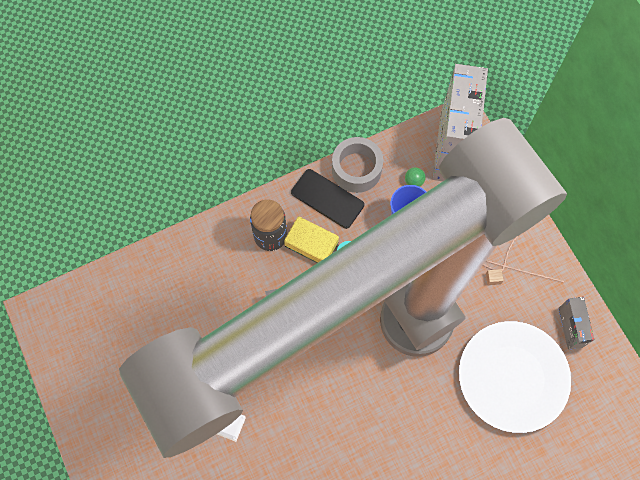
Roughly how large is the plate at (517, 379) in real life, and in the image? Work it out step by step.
Real span: about 21.2 cm
Edge pixels: (474, 336), (555, 417)
Span in pixels = sqrt((555 - 474)^2 + (417 - 336)^2) = 115 px
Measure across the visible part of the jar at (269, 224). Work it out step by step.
Real span: about 6.5 cm
Edge pixels: (252, 227), (285, 223)
Span in pixels = sqrt((285 - 252)^2 + (227 - 223)^2) = 33 px
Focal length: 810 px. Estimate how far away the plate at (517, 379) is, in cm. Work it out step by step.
Depth = focal length * real span / span in pixels = 810 * 21.2 / 115 = 149.3 cm
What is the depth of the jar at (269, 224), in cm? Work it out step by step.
Depth = focal length * real span / span in pixels = 810 * 6.5 / 33 = 159.5 cm
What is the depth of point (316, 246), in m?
1.627
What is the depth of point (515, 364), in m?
1.582
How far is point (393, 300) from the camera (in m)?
1.486
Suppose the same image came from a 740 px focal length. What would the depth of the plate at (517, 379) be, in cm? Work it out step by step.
Depth = focal length * real span / span in pixels = 740 * 21.2 / 115 = 136.4 cm
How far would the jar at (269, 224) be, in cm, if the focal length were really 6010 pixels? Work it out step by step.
Depth = focal length * real span / span in pixels = 6010 * 6.5 / 33 = 1183.8 cm
